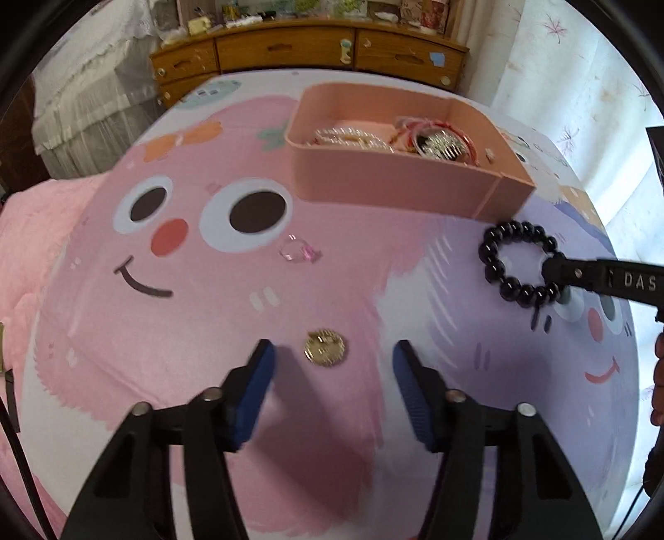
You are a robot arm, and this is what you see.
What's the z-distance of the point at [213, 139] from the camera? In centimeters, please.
21.6 cm
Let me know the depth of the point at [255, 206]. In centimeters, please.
17.1 cm
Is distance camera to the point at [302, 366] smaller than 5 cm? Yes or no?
no
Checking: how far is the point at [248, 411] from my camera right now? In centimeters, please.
7.6 cm
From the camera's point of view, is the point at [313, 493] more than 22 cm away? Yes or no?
no
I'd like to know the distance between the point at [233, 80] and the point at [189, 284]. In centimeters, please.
38.7 cm
